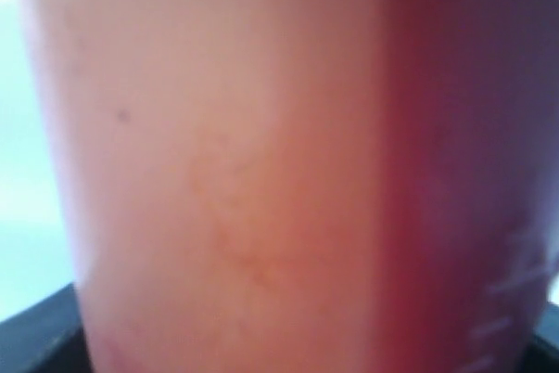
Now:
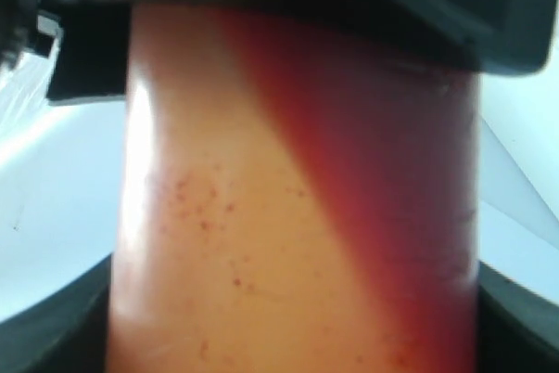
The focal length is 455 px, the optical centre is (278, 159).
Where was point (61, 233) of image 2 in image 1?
out of view
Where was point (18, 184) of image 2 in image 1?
out of view
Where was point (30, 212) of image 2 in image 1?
out of view
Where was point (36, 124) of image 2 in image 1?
out of view
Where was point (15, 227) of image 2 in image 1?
out of view
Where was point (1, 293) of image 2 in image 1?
out of view
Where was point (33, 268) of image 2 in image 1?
out of view
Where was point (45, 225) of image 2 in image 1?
out of view
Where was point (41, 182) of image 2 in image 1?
out of view
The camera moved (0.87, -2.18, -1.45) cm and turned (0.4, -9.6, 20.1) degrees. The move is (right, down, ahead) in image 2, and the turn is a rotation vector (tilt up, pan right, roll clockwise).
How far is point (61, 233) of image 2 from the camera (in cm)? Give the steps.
Same point in image 1: out of view, so can't triangulate
Depth by eye ≈ 47.3 cm
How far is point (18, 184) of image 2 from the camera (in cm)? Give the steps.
Same point in image 1: out of view, so can't triangulate
Depth by eye ≈ 48.0 cm
